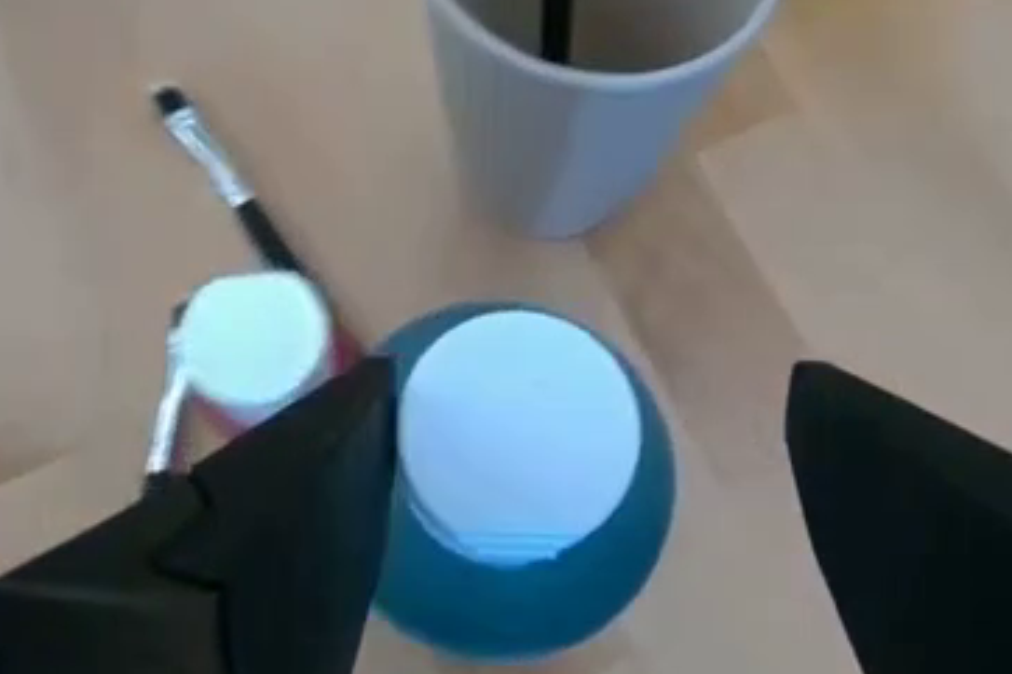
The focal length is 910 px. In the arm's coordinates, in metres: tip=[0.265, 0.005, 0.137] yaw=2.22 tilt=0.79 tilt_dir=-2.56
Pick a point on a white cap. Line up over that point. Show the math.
White cap: pixel (518, 409)
Going straight down, the gripper lands at: (606, 398)
Offset right in the picture ≈ -0.011 m
Offset up in the picture ≈ -0.004 m
Picture right, in the arm's axes = (cos(yaw), sin(yaw)) = (cos(2.22), sin(2.22)) = (-0.605, 0.797)
Picture up, in the arm's axes = (-sin(yaw), cos(yaw)) = (-0.797, -0.605)
Move = offset right × picture right + offset up × picture up = -0.011 × (-0.605, 0.797) + (-0.004) × (-0.797, -0.605) = (0.010, -0.006) m
Target = tip + move = (0.265, 0.005) + (0.010, -0.006) = (0.275, -0.001) m
Length of the move = √(0.010² + (-0.006)²) = 0.012 m
Lined up already (within 0.02 m)? 0.012 < 0.02, so yes
